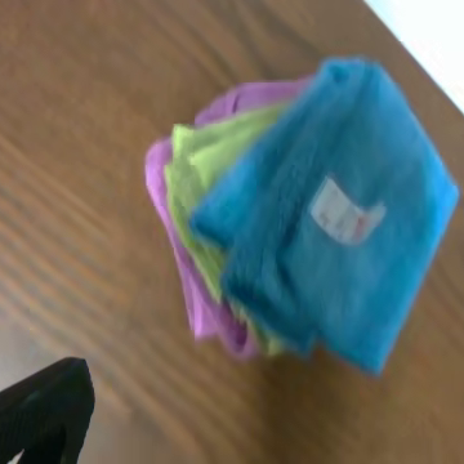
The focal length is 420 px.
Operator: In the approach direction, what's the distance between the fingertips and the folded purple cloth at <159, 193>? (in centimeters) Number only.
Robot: 16.3
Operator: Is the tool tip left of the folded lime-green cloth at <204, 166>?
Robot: No.
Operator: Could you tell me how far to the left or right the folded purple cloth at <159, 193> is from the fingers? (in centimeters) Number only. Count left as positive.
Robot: 7.2
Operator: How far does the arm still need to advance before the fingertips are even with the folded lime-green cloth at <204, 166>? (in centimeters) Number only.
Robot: 14.3
